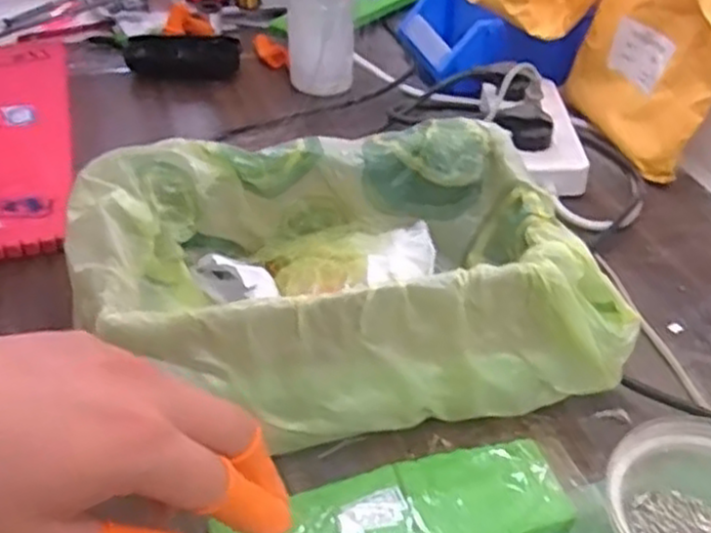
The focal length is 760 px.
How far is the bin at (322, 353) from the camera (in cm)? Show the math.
Opposite edges: (75, 321), (609, 278)
Physical span ≈ 31.9 cm
Span in pixels = sqrt((609 - 75)^2 + (321 - 278)^2) = 536 px
Distance = focal length * physical span / span in pixels = 760 * 31.9 / 536 = 45.2 cm
